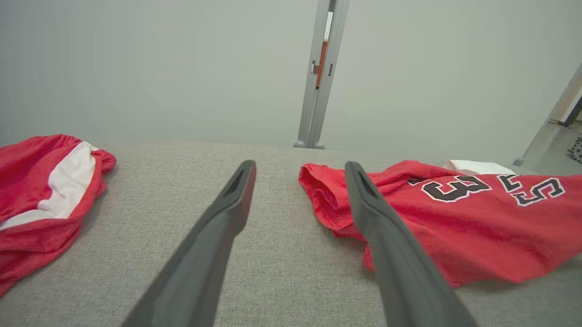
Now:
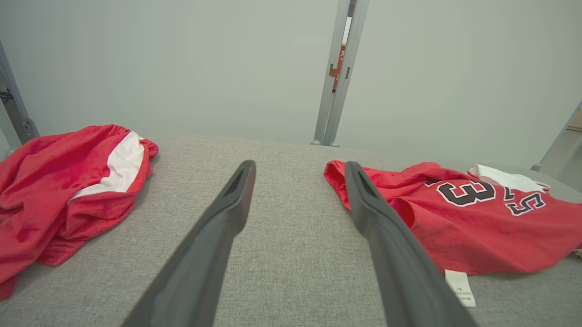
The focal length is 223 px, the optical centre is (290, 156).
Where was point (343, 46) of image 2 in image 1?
[325, 42]
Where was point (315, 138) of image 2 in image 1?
[299, 139]
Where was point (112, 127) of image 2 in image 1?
[59, 137]
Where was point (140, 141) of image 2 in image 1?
[92, 152]
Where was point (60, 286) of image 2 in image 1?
out of view
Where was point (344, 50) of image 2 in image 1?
[327, 46]
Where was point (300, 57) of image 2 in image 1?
[280, 54]
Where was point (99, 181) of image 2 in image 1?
[35, 206]
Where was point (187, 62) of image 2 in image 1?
[157, 60]
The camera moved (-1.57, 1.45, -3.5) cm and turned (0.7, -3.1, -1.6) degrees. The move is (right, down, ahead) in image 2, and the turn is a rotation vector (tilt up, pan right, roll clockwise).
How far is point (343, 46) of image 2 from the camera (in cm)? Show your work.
In image 1: (325, 42)
Lens distortion: small
Corrected for the turn = (325, 42) rotated by (-0.7, 3.1, 1.6) degrees = (340, 45)
Shift in x = 340 − 343 = -3 px, too small to triangulate
Estimated depth ≈ 66.5 cm
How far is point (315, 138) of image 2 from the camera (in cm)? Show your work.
In image 1: (299, 139)
Lens distortion: small
Corrected for the turn = (299, 139) rotated by (-0.7, 3.1, 1.6) degrees = (312, 142)
Shift in y = 142 − 138 = 4 px, too small to triangulate
Estimated depth ≈ 79.8 cm
